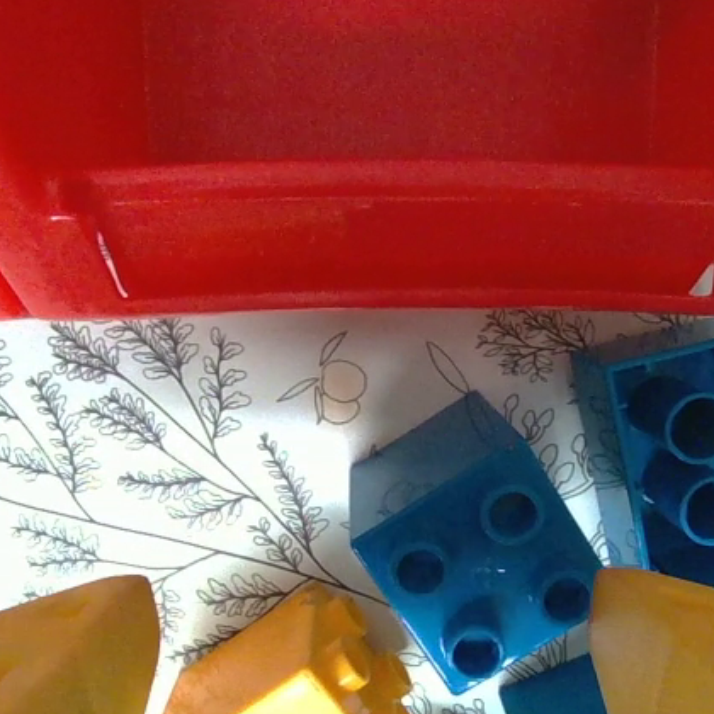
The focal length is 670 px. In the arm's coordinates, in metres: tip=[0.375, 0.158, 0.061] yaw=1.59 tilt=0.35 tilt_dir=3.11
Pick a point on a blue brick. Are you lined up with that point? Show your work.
Blue brick: pixel (466, 538)
Where the gripper would land: (373, 580)
Error right in the picture ≈ 0.014 m
Error up in the picture ≈ 0.006 m
Picture right, in the arm's axes = (cos(yaw), sin(yaw)) = (cos(1.59), sin(1.59)) = (-0.019, 1.000)
Picture up, in the arm's axes = (-sin(yaw), cos(yaw)) = (-1.000, -0.019)
Move = error right × picture right + error up × picture up = 0.014 × (-0.019, 1.000) + 0.006 × (-1.000, -0.019) = (-0.006, 0.014) m
Goal = tip + move = (0.375, 0.158) + (-0.006, 0.014) = (0.369, 0.172) m
Distance to move = √((-0.006)² + 0.014²) = 0.015 m
Lined up (within 0.02 m)? 0.015 < 0.02, so yes
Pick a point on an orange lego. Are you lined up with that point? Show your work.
Orange lego: pixel (296, 691)
Where the gripper would land: (373, 580)
Error right in the picture ≈ -0.013 m
Error up in the picture ≈ -0.024 m
Picture right, in the arm's axes = (cos(yaw), sin(yaw)) = (cos(1.59), sin(1.59)) = (-0.019, 1.000)
Picture up, in the arm's axes = (-sin(yaw), cos(yaw)) = (-1.000, -0.019)
Move = error right × picture right + error up × picture up = -0.013 × (-0.019, 1.000) + (-0.024) × (-1.000, -0.019) = (0.024, -0.013) m
Goal = tip + move = (0.375, 0.158) + (0.024, -0.013) = (0.399, 0.145) m
Distance to move = √(0.024² + (-0.013)²) = 0.027 m
Lined up (within 0.02 m)? 0.027 ≥ 0.02, so no
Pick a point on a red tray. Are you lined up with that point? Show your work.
Red tray: pixel (160, 126)
Where the gripper would land: (373, 580)
Error right in the picture ≈ -0.039 m
Error up in the picture ≈ 0.076 m
Picture right, in the arm's axes = (cos(yaw), sin(yaw)) = (cos(1.59), sin(1.59)) = (-0.019, 1.000)
Picture up, in the arm's axes = (-sin(yaw), cos(yaw)) = (-1.000, -0.019)
Move = error right × picture right + error up × picture up = -0.039 × (-0.019, 1.000) + 0.076 × (-1.000, -0.019) = (-0.075, -0.040) m
Goal = tip + move = (0.375, 0.158) + (-0.075, -0.040) = (0.300, 0.118) m
Distance to move = √((-0.075)² + (-0.040)²) = 0.085 m
Lined up (within 0.02 m)? 0.085 ≥ 0.02, so no
